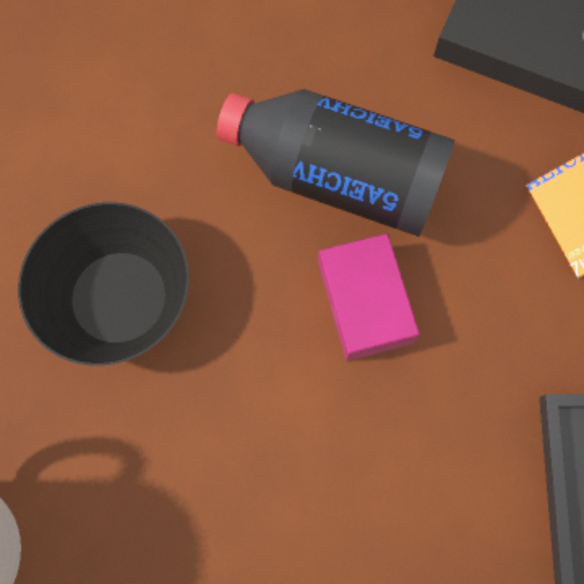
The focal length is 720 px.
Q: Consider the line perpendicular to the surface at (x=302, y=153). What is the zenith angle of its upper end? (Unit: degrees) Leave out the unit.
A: 36
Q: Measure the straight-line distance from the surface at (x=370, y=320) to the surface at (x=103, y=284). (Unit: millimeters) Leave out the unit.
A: 169
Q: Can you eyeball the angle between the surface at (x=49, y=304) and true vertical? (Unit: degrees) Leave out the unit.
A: 30
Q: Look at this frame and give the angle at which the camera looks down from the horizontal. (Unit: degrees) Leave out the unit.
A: 74
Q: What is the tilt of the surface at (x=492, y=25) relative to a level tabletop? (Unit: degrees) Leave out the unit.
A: 0
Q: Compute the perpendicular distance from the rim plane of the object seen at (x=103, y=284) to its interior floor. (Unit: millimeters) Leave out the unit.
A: 35
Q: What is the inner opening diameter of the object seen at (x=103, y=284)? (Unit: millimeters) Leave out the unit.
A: 95
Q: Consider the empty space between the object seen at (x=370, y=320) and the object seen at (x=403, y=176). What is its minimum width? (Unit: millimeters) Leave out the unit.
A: 5
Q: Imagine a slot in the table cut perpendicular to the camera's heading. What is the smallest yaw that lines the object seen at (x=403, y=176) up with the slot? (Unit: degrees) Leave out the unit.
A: 21
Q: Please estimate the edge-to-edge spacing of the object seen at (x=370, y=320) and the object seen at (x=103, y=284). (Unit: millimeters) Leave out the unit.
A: 78
